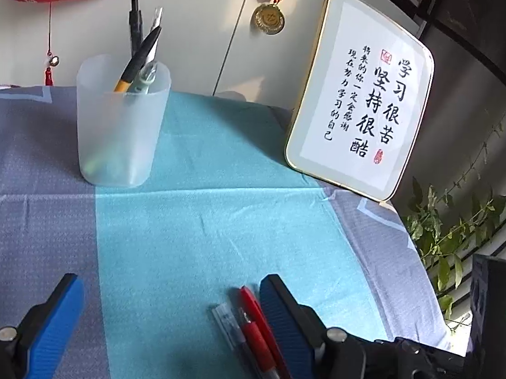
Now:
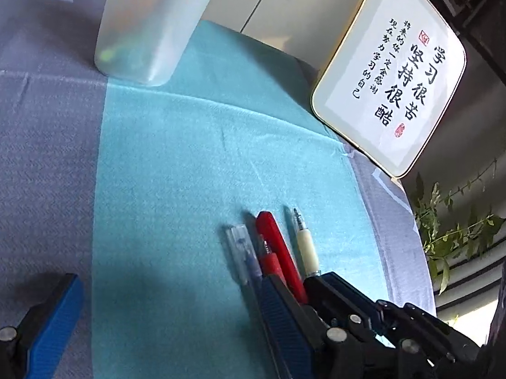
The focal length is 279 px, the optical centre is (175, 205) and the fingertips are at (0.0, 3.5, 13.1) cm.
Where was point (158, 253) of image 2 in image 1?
[158, 338]
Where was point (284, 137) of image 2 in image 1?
[261, 205]
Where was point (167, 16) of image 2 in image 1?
[133, 128]
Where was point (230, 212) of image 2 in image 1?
[214, 292]
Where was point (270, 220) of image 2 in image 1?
[248, 294]
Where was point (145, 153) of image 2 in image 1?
[136, 255]
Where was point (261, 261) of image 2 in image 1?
[244, 329]
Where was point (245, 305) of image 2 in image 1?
[234, 367]
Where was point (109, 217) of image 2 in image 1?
[115, 316]
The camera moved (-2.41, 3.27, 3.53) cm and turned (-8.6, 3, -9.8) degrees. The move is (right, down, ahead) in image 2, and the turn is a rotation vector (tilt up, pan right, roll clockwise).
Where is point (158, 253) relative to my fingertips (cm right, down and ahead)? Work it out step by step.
In image 1: (158, 338)
Lens distortion: too large to triangulate
Depth ~ 14.1 cm
Right of the camera = (x - centre x) * depth / focal length = (158 - 175) * 14.1 / 279 = -0.9 cm
Down from the camera = (y - centre y) * depth / focal length = (253 - 205) * 14.1 / 279 = 2.4 cm
From the fingertips = (right, down, depth) - fingertips = (-0.9, 2.4, 14.1) - (0.0, 3.5, 13.1) = (-0.9, -1.1, 1.0) cm
Would the fingertips close on that exact spot? maybe
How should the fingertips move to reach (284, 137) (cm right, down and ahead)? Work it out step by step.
In image 1: (261, 205)
Lens distortion: too large to triangulate
Depth ~ 22.6 cm
Right of the camera ~ 9.5 cm
Down from the camera ~ -5.9 cm
From the fingertips = (right, down, depth) - fingertips = (9.5, -5.9, 22.6) - (0.0, 3.5, 13.1) = (9.5, -9.4, 9.5) cm
Would the fingertips close on that exact spot? no
